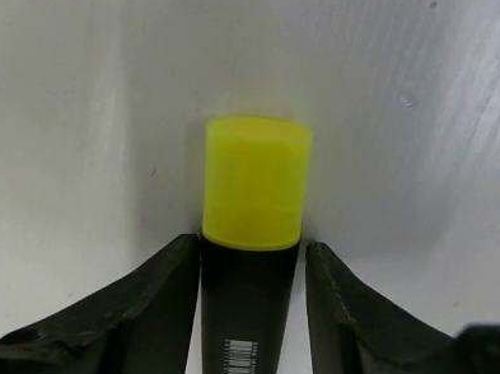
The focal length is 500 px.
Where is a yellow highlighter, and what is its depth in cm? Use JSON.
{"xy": [257, 157], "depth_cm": 11.9}
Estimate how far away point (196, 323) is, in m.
0.162
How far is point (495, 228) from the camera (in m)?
0.144
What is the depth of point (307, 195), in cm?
14.0
